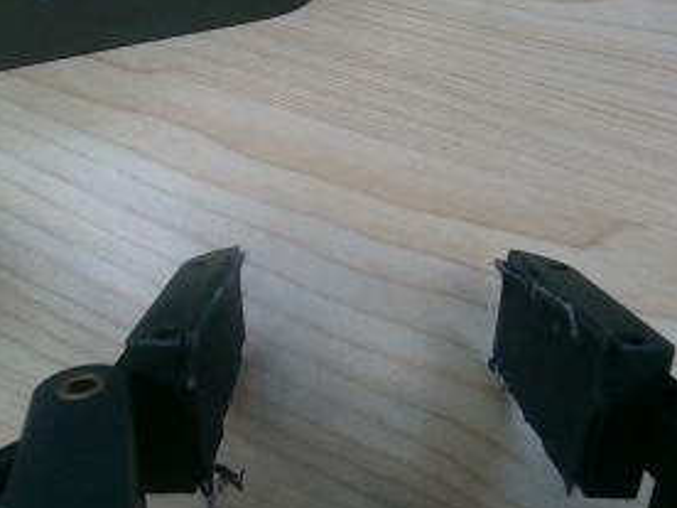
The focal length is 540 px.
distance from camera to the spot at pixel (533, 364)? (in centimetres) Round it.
Looks like 8 cm.

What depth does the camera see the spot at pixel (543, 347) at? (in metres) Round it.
0.08 m from the camera.

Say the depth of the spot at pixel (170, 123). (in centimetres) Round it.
It's about 14 cm away.

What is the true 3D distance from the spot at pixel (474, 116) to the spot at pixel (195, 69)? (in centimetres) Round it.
I get 8 cm.

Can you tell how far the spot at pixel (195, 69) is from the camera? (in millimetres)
154 mm, roughly.

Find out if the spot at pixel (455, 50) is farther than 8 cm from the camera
Yes

